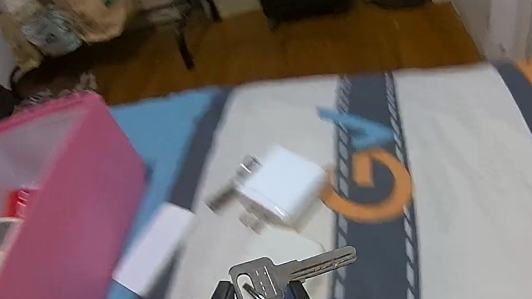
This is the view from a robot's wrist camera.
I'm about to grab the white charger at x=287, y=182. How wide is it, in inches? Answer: About 2.0 inches
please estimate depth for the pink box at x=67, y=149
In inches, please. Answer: About 10.8 inches
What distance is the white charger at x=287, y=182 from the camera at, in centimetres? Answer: About 29.5 centimetres
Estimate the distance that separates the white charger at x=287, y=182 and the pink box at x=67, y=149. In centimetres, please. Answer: About 17.4 centimetres
